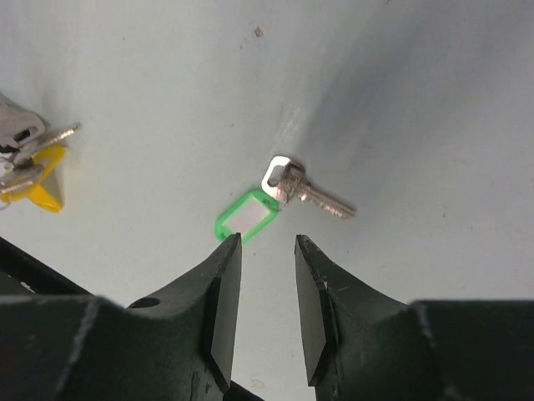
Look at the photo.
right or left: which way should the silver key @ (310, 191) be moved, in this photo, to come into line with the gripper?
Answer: left
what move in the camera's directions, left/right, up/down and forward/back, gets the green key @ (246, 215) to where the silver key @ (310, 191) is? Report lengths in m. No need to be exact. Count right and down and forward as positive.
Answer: 0.04, -0.01, -0.02
